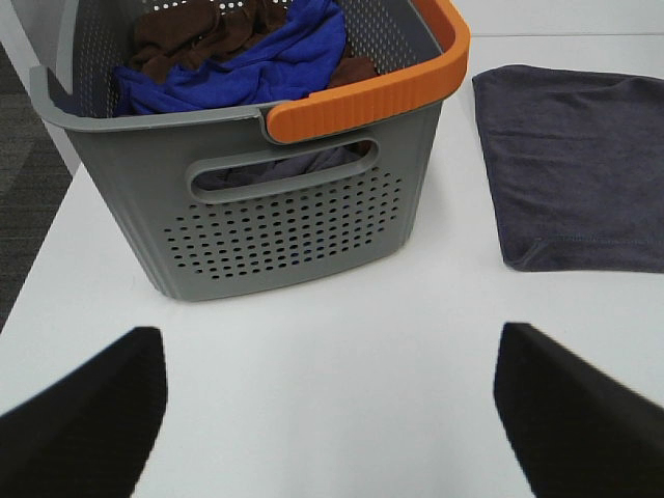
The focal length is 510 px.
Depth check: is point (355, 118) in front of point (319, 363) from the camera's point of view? yes
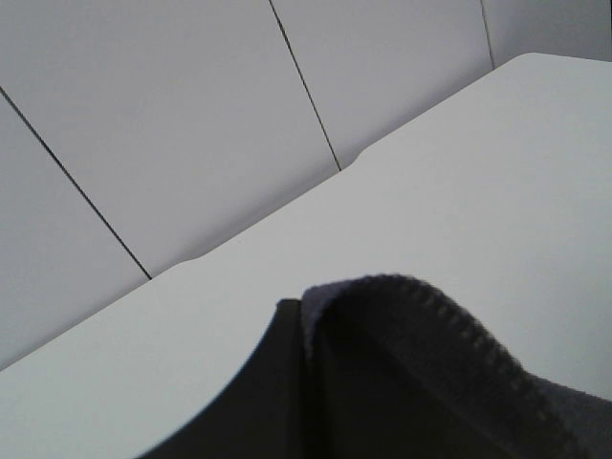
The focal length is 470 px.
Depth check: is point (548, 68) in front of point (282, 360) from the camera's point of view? no
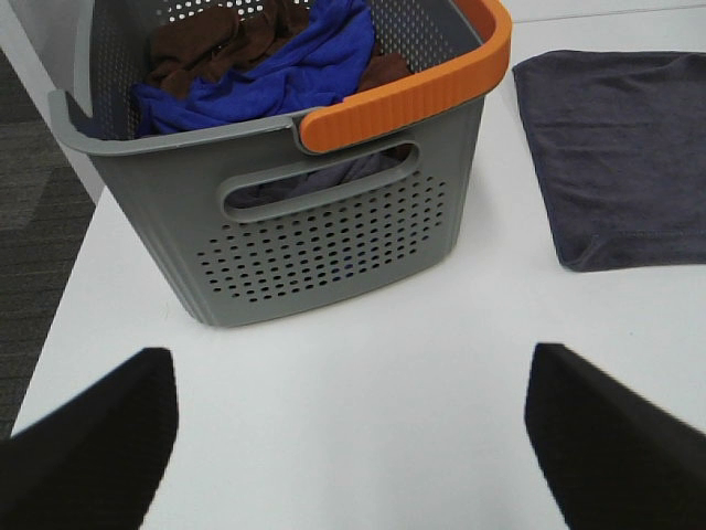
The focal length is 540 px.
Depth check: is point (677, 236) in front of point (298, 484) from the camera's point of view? no
